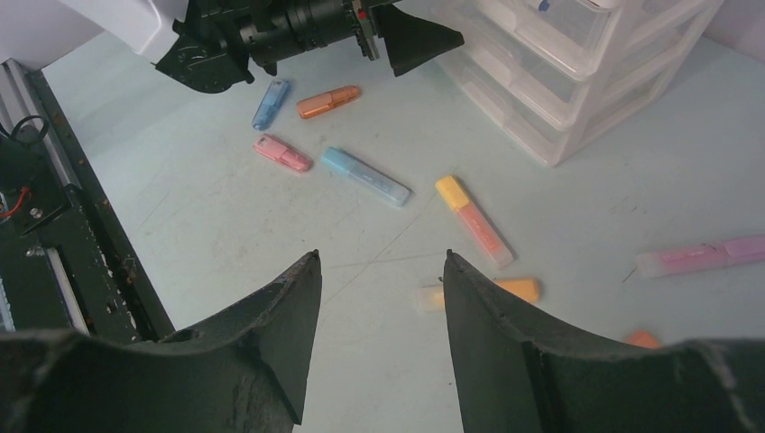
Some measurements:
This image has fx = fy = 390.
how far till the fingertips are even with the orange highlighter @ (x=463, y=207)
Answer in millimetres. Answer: Roughly 185 mm ahead of the tips.
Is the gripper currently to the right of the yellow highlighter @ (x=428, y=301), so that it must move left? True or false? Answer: false
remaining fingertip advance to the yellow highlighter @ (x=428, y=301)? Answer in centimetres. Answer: Approximately 9.5 cm.
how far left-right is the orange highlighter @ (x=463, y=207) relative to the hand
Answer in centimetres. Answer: It's 8.4 cm right.
